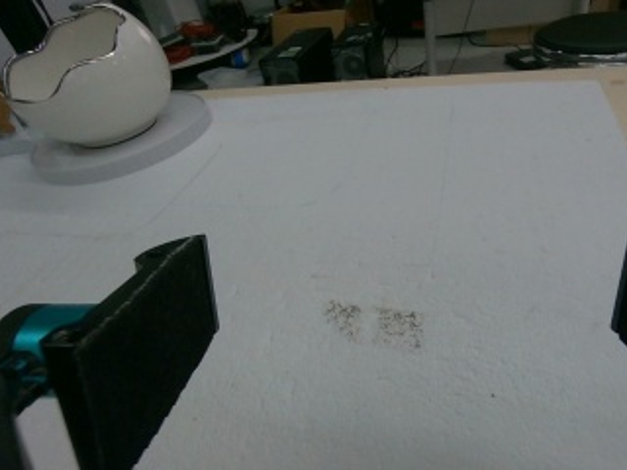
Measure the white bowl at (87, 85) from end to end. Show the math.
Real size ≈ 12.5 cm
Opposite edges: (36, 128), (152, 35)
Apparent size = √((152 - 36)² + (128 - 35)²) = 149 px
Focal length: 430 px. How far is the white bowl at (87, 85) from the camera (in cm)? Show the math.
Distance = focal length · real size / apparent size = 430 · 12.5 / 149 = 36.1 cm
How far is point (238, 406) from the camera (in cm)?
18.4
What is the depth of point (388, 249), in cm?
24.7
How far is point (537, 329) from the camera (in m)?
0.193
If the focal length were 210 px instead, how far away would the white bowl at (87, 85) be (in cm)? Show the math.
Distance = focal length · real size / apparent size = 210 · 12.5 / 149 = 17.6 cm
